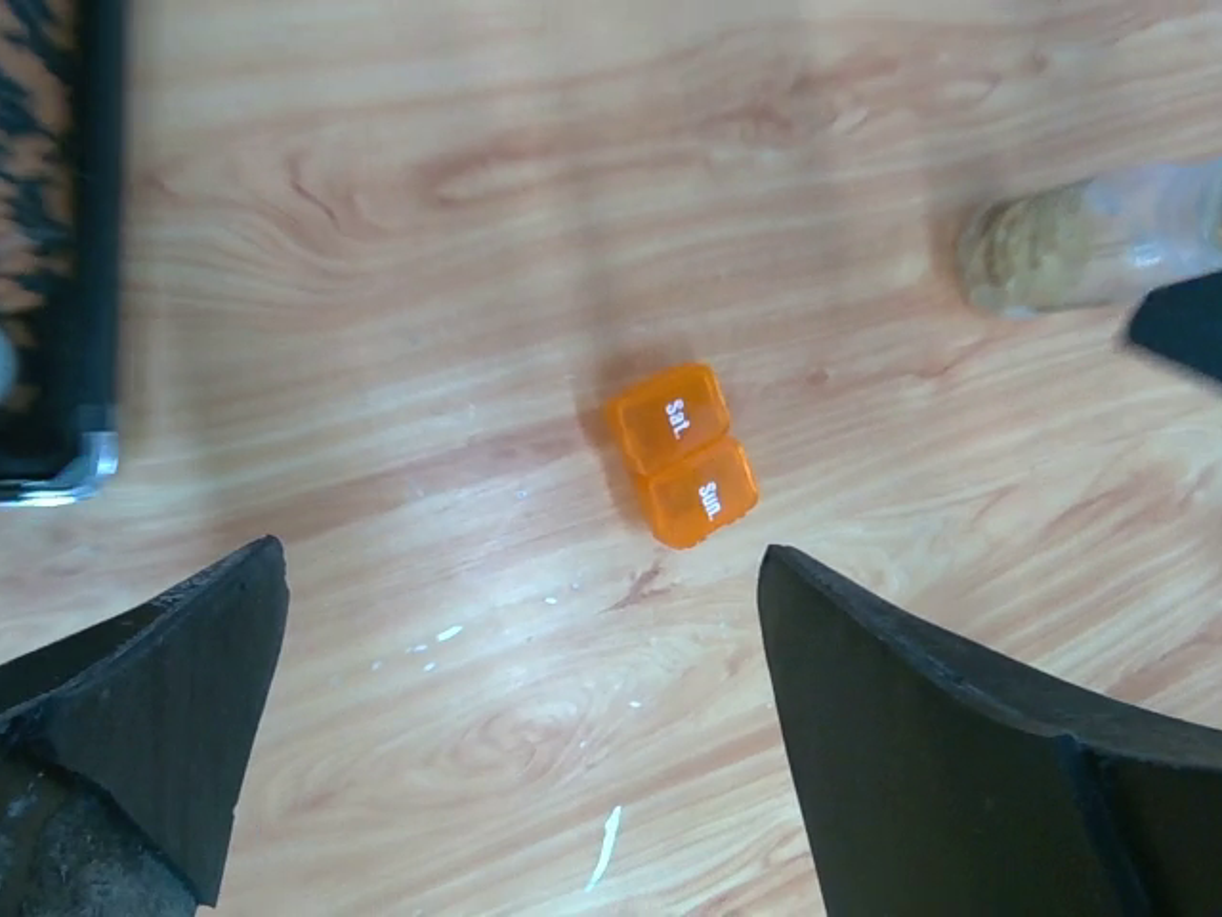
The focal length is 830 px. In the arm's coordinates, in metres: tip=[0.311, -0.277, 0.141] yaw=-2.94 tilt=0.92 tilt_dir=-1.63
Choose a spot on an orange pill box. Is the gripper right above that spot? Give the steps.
Orange pill box: pixel (669, 411)
Going straight down, the gripper lands at: (392, 510)
Gap right in the image ≈ 0.091 m
Gap up in the image ≈ 0.034 m
Image right, in the arm's axes = (cos(yaw), sin(yaw)) = (cos(-2.94), sin(-2.94)) = (-0.980, -0.200)
Image up, in the arm's axes = (-sin(yaw), cos(yaw)) = (0.200, -0.980)
Move = gap right × image right + gap up × image up = 0.091 × (-0.980, -0.200) + 0.034 × (0.200, -0.980) = (-0.082, -0.052) m
Goal = tip + move = (0.311, -0.277) + (-0.082, -0.052) = (0.229, -0.329) m
Distance to move = √((-0.082)² + (-0.052)²) = 0.097 m
Lined up (within 0.02 m)? 0.097 ≥ 0.02, so no
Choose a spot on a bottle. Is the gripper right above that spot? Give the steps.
Bottle: pixel (1074, 247)
Going straight down, the gripper lands at: (392, 510)
Gap right in the image ≈ 0.244 m
Gap up in the image ≈ 0.098 m
Image right, in the arm's axes = (cos(yaw), sin(yaw)) = (cos(-2.94), sin(-2.94)) = (-0.980, -0.200)
Image up, in the arm's axes = (-sin(yaw), cos(yaw)) = (0.200, -0.980)
Move = gap right × image right + gap up × image up = 0.244 × (-0.980, -0.200) + 0.098 × (0.200, -0.980) = (-0.220, -0.145) m
Goal = tip + move = (0.311, -0.277) + (-0.220, -0.145) = (0.091, -0.422) m
Distance to move = √((-0.220)² + (-0.145)²) = 0.263 m
Lined up (within 0.02 m)? 0.263 ≥ 0.02, so no
